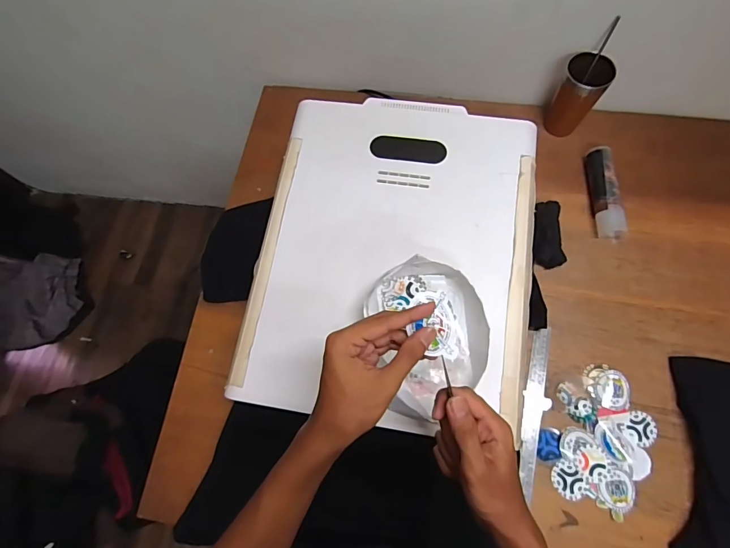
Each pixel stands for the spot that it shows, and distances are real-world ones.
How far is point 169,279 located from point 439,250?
1423mm

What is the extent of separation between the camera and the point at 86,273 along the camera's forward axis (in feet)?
5.526

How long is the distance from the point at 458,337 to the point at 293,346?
9.06 inches

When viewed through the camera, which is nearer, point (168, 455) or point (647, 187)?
point (168, 455)

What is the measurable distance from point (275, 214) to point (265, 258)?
76 mm

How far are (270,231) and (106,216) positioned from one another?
59.06 inches

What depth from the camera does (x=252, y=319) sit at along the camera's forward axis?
0.573 metres

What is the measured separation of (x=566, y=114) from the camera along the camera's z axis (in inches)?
30.43

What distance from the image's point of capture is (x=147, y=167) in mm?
1746

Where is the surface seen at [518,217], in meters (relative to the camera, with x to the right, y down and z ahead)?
(0.230, -0.085, 0.593)

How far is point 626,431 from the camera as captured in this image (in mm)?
644

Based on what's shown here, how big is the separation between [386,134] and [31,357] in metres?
1.726

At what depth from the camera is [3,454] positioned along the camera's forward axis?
0.633m

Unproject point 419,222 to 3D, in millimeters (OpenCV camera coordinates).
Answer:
(82, -79, 599)

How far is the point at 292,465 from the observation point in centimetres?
33.6

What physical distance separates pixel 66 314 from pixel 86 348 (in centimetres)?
21.7

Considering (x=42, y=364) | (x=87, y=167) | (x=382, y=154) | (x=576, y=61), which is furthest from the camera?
(x=87, y=167)

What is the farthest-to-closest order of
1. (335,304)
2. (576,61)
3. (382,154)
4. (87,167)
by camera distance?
1. (87,167)
2. (576,61)
3. (382,154)
4. (335,304)

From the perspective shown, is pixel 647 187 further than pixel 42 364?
No

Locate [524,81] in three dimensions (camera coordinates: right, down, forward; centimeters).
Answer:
(32.9, -39.8, 81.5)

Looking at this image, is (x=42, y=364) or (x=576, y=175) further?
(x=42, y=364)

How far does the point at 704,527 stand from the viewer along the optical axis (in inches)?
22.88

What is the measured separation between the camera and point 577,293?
724mm
